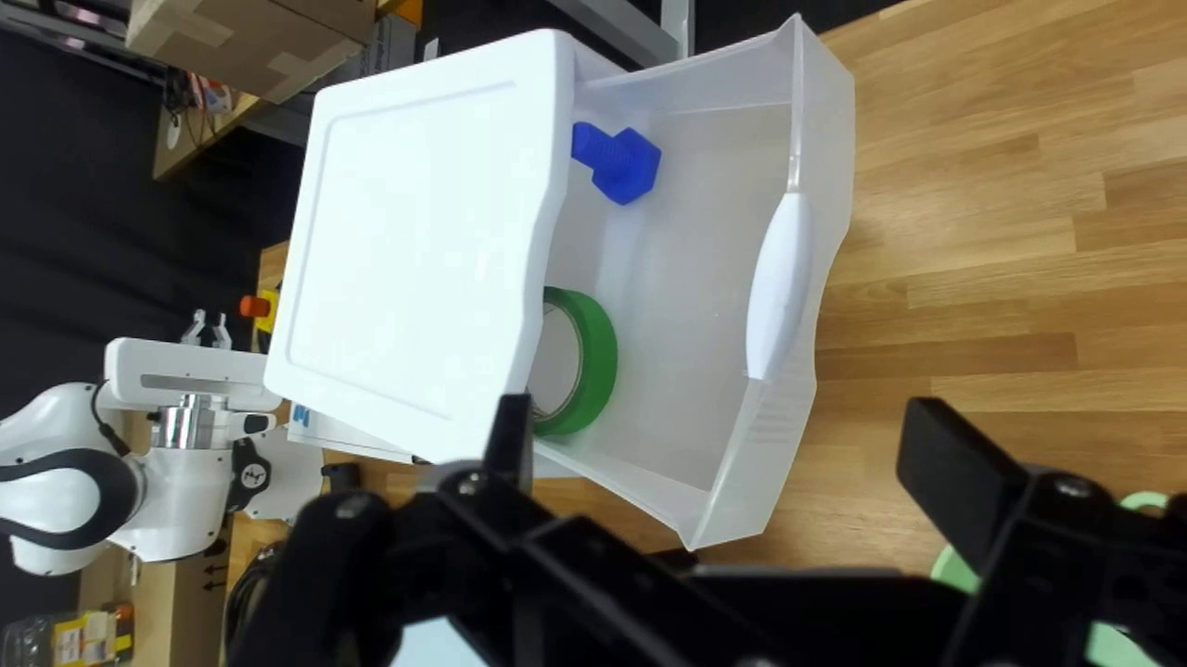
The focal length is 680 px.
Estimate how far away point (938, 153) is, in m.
0.550
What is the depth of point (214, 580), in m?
1.509
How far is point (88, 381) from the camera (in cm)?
183.4
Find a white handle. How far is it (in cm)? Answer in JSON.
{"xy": [780, 286], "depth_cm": 31.0}
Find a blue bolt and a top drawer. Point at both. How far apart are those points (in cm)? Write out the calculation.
Blue bolt: at (620, 164), depth ≈ 44.4 cm
Top drawer: at (706, 277), depth ≈ 42.7 cm
Offset across the image ≈ 9.2 cm
Depth offset = 44.4 - 42.7 = 1.7 cm
Straight-line distance = sqrt(offset across the image^2 + depth offset^2) = sqrt(9.2^2 + 1.7^2) = 9.4 cm
